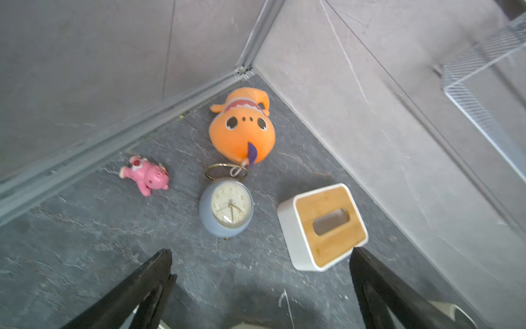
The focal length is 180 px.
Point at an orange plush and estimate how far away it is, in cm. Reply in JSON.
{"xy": [242, 128], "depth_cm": 31.1}
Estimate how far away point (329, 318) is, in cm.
34.2
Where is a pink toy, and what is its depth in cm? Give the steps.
Location: (145, 176)
Edge pixels: (138, 186), (155, 164)
Apparent size = √((155 - 138)² + (186 - 164)²) = 28 px
Actual size ≈ 3.9 cm
Depth = focal length × actual size / apparent size = 180 × 3.9 / 28 = 25.1 cm
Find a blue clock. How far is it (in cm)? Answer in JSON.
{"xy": [226, 208], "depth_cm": 28.3}
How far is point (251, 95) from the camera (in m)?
0.418
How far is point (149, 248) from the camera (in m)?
0.256
